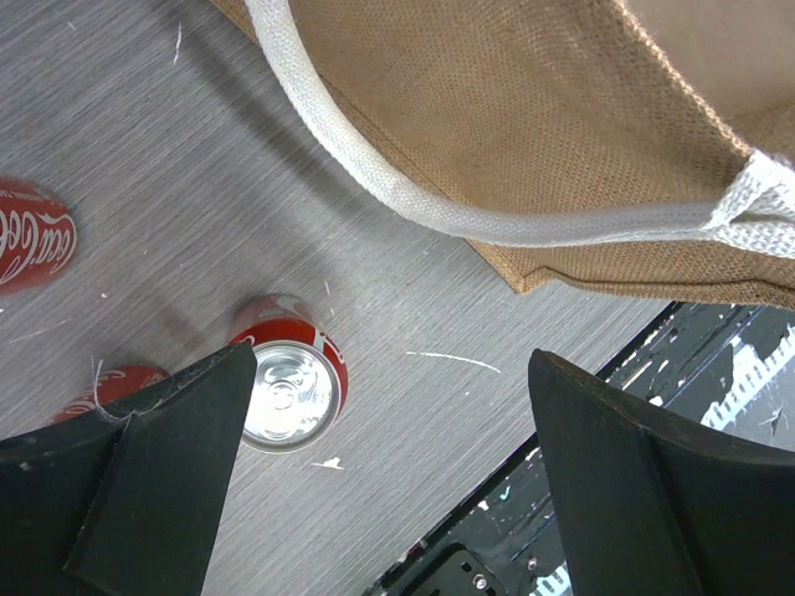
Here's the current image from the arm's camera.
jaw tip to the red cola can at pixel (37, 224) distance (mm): 199
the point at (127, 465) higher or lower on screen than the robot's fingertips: lower
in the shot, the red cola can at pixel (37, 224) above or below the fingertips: above
